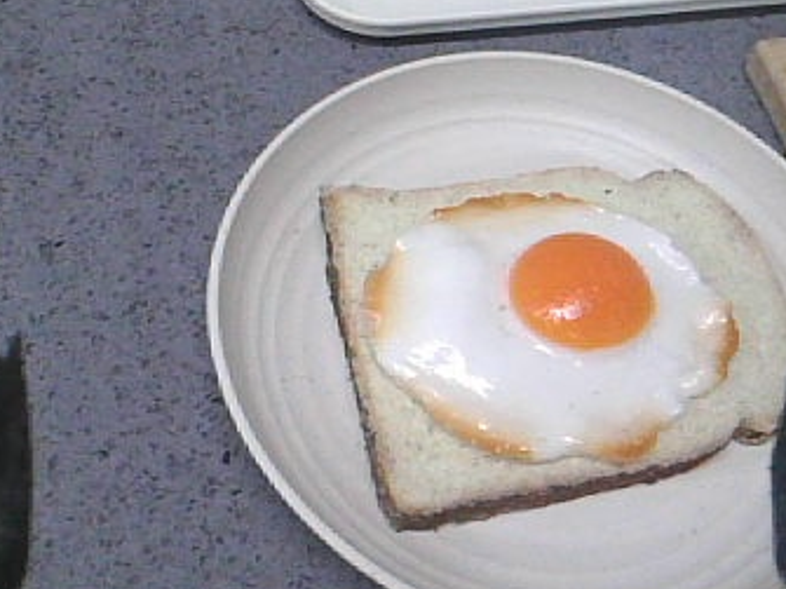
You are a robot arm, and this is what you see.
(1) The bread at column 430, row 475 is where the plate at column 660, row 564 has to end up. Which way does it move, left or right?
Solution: left
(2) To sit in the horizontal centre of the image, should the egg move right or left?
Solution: left
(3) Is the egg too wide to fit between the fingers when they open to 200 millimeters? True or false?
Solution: false
